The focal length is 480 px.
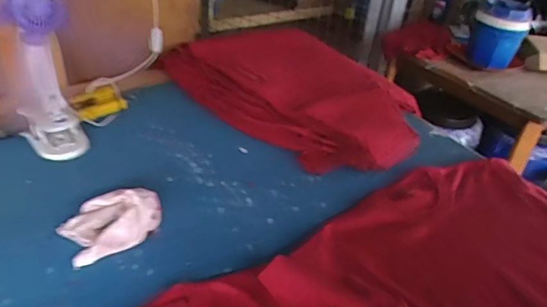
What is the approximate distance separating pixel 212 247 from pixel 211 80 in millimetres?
418

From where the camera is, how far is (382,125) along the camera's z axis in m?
0.907

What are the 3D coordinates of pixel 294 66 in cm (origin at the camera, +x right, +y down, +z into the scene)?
(4.7, -19.1, 104.9)

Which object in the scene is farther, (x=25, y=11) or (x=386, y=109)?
(x=386, y=109)

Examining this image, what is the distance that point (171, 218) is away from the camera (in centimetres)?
74.7

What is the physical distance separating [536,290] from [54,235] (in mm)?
708

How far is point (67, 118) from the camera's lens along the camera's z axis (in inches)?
33.31

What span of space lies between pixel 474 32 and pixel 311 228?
4.499 feet

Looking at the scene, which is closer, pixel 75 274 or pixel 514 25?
pixel 75 274

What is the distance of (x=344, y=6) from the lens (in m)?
2.183

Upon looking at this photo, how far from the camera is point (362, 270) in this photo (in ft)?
2.267

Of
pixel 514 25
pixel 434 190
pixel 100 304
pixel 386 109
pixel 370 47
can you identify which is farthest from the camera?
pixel 370 47

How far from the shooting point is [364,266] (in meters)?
0.697

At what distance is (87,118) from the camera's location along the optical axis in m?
0.903

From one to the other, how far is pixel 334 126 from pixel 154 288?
43.7cm

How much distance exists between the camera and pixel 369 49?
210.6cm

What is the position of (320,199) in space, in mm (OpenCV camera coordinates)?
(81, 79, 824)

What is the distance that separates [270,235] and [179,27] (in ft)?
2.488

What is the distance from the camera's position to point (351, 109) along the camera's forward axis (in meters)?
0.927

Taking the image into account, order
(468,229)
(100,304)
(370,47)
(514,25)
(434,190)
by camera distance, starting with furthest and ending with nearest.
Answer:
(370,47) → (514,25) → (434,190) → (468,229) → (100,304)

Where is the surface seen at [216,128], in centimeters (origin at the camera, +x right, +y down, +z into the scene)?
(-11.7, -5.2, 97.5)

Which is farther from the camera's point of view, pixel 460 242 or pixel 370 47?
pixel 370 47

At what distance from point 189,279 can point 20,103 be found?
487mm
